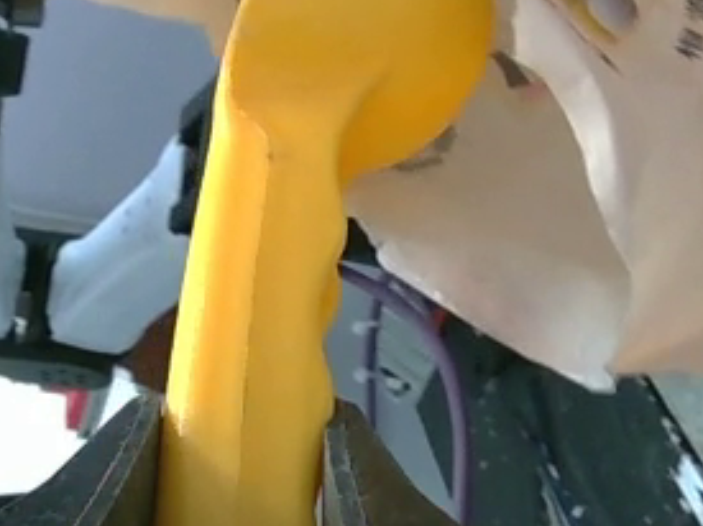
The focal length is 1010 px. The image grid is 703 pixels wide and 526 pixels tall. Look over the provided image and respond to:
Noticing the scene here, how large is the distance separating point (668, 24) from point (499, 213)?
0.050 m

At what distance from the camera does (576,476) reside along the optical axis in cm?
38.7

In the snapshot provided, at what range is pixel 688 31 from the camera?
0.569ft

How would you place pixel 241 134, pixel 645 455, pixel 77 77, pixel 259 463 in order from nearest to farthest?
pixel 259 463 < pixel 241 134 < pixel 645 455 < pixel 77 77

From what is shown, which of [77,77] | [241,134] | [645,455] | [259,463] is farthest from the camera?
[77,77]

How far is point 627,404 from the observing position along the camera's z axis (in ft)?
1.224

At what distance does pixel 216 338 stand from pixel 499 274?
0.088 meters

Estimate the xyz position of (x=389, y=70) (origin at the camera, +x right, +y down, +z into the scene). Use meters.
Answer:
(0.006, -0.032, 0.171)

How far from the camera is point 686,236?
0.176 m

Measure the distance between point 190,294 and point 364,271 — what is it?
45.1 cm

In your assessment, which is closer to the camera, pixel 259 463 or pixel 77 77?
pixel 259 463

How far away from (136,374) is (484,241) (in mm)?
474

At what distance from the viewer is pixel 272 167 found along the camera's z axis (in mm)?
153

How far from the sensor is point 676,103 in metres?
0.174

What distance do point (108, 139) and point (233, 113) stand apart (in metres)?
0.637

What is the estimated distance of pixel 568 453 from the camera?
1.298ft

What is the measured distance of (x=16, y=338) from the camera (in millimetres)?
615

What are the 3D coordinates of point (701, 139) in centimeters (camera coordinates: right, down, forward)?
(5.9, -2.1, 17.5)

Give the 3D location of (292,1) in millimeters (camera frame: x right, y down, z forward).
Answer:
(-10, -44, 168)

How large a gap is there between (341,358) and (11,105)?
1.065 feet

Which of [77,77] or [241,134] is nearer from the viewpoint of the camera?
[241,134]

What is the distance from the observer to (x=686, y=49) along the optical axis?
0.570 feet

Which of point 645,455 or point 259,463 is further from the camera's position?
point 645,455
